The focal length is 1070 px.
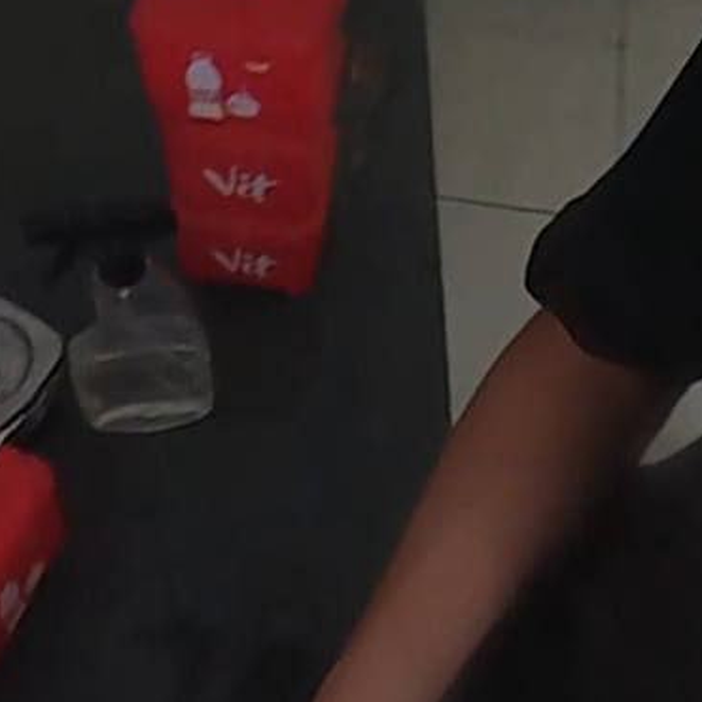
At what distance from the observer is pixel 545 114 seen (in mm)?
2092

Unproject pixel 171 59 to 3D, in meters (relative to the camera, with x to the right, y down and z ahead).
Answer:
(-0.113, -0.184, 0.660)

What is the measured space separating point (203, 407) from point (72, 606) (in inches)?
6.40

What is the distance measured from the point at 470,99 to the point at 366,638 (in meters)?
1.694

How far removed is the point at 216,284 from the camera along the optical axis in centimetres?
82.6

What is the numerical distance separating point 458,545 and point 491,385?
0.073 meters

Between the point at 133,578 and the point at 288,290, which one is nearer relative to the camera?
the point at 133,578

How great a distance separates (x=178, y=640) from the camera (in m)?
0.731

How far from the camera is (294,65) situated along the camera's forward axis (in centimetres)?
64.8

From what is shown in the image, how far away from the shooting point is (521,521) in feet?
1.562

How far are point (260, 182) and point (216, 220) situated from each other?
0.187 feet

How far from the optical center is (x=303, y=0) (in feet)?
2.154

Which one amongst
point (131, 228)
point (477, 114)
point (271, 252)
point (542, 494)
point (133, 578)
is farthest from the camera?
point (477, 114)

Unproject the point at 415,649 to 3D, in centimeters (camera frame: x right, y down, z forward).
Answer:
(2.6, 12.6, 48.0)

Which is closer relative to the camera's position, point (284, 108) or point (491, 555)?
point (491, 555)

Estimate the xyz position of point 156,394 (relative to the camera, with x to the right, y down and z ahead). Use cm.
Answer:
(-14.0, 3.1, 76.9)

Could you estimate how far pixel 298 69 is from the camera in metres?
0.652

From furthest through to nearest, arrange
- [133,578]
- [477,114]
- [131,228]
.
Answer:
[477,114]
[133,578]
[131,228]

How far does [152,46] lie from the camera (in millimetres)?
663

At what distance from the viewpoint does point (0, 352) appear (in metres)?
0.778

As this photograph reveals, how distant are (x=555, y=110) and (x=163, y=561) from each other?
1.576 metres

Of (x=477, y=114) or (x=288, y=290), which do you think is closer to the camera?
(x=288, y=290)

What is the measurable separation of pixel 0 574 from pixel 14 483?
0.055 meters
